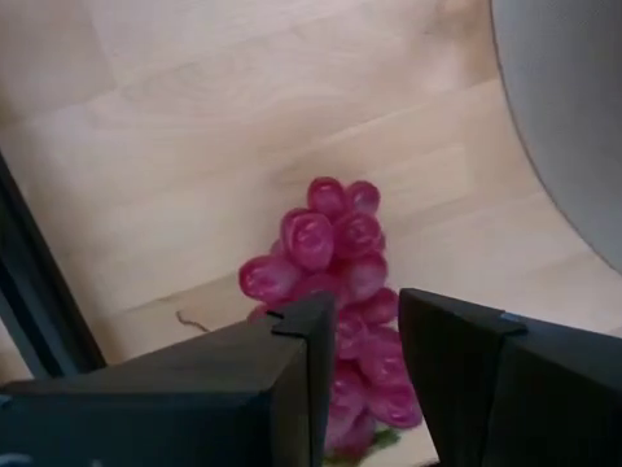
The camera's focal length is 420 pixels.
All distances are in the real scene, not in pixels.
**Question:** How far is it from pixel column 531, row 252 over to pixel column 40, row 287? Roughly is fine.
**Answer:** 0.23 m.

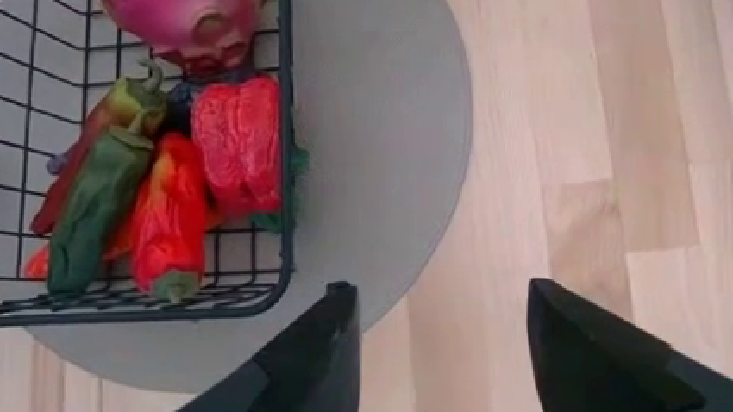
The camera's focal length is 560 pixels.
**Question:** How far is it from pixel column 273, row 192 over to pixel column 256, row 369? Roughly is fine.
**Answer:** 0.26 m.

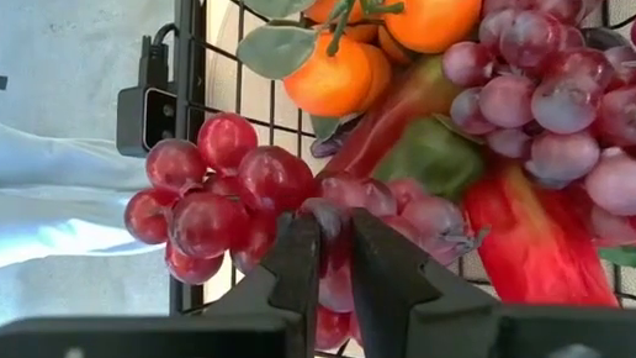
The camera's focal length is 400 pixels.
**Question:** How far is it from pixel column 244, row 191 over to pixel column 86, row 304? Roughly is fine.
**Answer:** 1.56 m.

